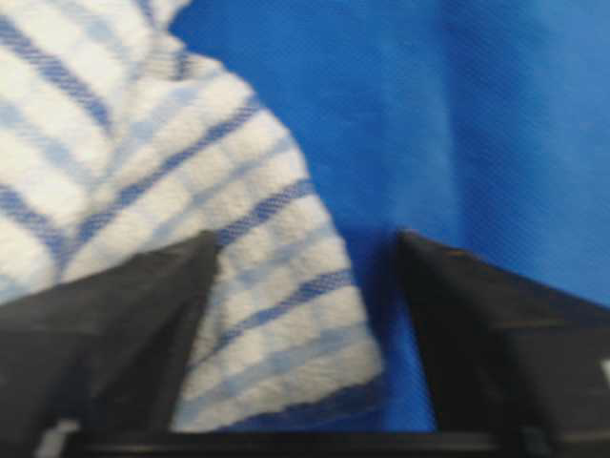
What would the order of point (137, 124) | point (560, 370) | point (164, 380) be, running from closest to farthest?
point (560, 370)
point (164, 380)
point (137, 124)

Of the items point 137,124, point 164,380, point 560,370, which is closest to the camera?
point 560,370

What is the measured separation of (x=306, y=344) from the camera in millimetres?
218

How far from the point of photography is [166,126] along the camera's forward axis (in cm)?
21.3

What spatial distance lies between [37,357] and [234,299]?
12.9 cm

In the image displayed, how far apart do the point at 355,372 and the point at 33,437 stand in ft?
0.486

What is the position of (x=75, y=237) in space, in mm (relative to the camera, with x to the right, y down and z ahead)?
(-72, 4, 201)

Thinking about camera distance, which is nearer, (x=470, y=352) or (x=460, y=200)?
(x=470, y=352)

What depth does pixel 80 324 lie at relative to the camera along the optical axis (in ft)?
0.318

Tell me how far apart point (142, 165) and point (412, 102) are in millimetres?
97

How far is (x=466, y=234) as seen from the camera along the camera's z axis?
168 millimetres

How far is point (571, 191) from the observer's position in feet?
0.543

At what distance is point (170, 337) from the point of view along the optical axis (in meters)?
0.139

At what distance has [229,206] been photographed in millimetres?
218

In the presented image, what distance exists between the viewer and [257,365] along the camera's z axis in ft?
0.703

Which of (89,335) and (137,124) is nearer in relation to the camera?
(89,335)

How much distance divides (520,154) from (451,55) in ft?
0.109

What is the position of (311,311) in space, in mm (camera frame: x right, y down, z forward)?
(6, 31, 219)

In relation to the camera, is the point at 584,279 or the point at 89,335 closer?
the point at 89,335

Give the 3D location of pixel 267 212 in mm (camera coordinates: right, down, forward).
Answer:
(-10, -4, 219)

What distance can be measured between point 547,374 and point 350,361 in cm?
13.6

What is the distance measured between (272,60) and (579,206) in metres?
0.093

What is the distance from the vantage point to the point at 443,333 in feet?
0.440
